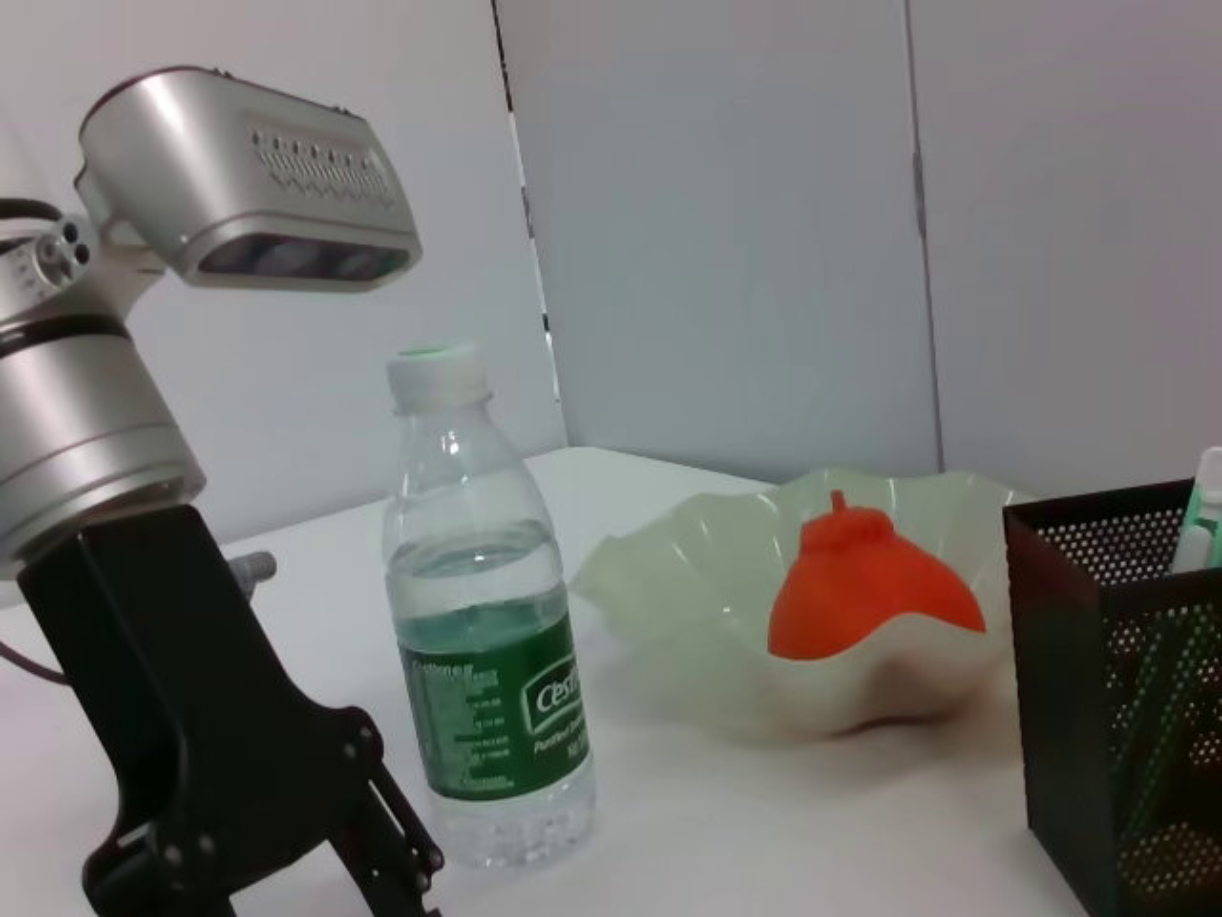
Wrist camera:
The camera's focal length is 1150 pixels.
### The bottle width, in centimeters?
5.8 cm

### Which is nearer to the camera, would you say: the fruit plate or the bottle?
the bottle

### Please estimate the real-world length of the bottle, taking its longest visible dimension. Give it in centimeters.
17.6 cm

